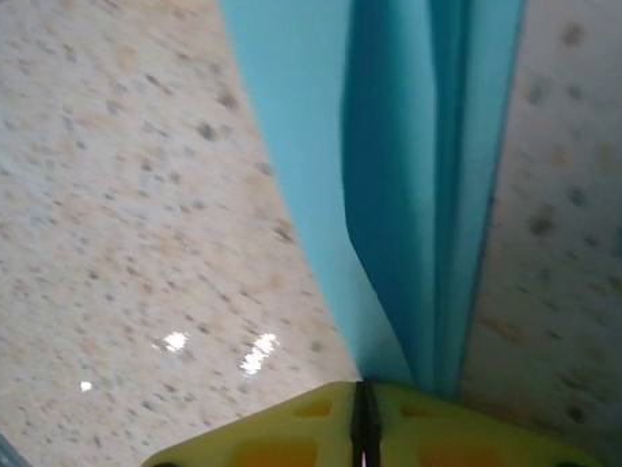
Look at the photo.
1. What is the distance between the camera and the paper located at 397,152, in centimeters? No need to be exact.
7 cm.
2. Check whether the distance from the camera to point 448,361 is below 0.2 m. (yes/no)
Yes.
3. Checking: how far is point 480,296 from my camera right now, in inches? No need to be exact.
3 in.
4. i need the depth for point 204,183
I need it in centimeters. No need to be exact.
11 cm.
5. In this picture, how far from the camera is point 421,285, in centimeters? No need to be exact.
8 cm.
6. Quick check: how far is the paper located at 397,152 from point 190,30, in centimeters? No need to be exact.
5 cm.
